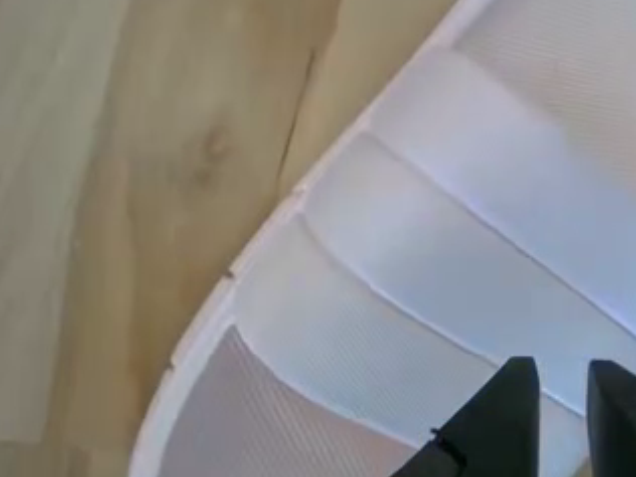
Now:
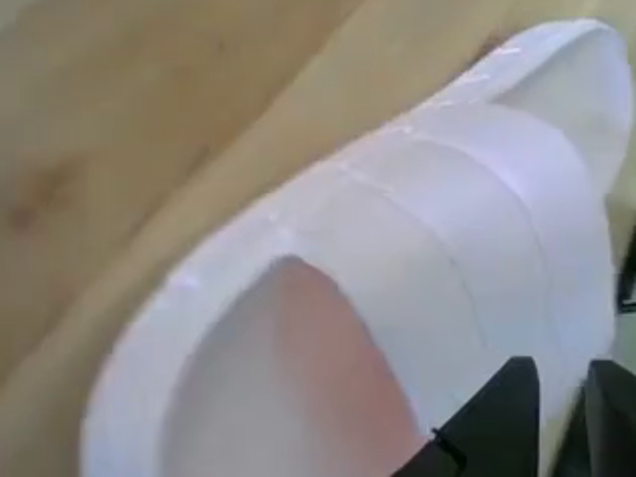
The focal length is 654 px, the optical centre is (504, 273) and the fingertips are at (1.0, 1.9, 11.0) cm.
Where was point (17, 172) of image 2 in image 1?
[186, 138]
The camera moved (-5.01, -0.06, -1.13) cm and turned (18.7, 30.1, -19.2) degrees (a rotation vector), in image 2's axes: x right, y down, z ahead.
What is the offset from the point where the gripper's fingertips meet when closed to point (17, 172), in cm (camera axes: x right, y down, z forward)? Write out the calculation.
Same point in image 1: (186, 138)
Lens distortion: small
Corrected for the turn = (186, 138) rotated by (-18.7, -30.1, 19.2) degrees = (-339, 122)
Disparity in x = -339 - 17 = -356 px
Pixels from centre = -339 - 504 = -843 px
Depth = (focal length * move right - pixels from centre * move ahead) / disparity = (654 * (-5.01) - (-843) * (-1.13)) / (-356) = (-3276.54 - 952.59) / (-356) = -4229.13 / (-356) = 11.9 cm
Right of the camera ~ -9.0 cm
Down from the camera ~ -1.9 cm
Offset = (right, down, depth) - fingertips = (-9.0, -1.9, 11.9) - (1.0, 1.9, 11.0) = (-10.0, -3.8, 0.9) cm
Is that point where the fingertips would close? no
